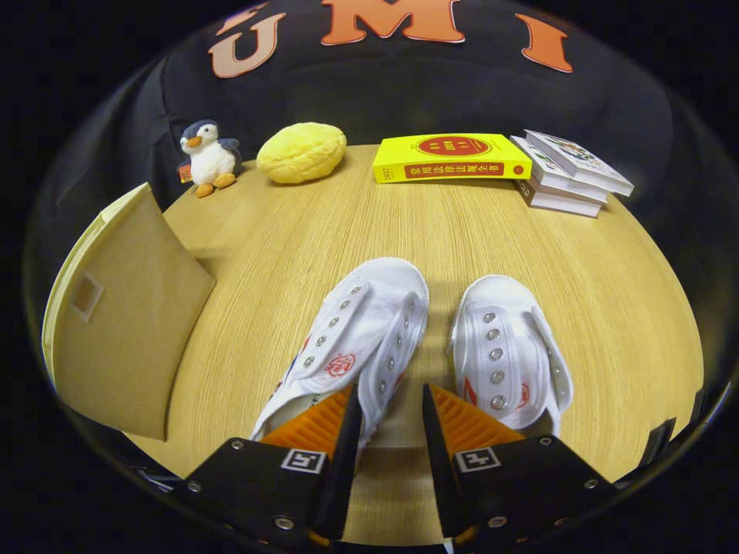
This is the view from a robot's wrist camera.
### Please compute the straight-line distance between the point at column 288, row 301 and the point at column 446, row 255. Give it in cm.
18.7 cm

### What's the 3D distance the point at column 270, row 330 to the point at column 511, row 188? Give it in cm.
43.0 cm

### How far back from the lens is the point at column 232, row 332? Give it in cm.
24.8 cm

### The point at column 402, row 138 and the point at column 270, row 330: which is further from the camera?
The point at column 402, row 138

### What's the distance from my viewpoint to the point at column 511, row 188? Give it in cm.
35.5 cm

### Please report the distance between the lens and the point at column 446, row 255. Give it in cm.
28.0 cm

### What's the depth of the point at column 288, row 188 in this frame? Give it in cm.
41.3 cm

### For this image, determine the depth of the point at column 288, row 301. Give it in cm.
26.8 cm

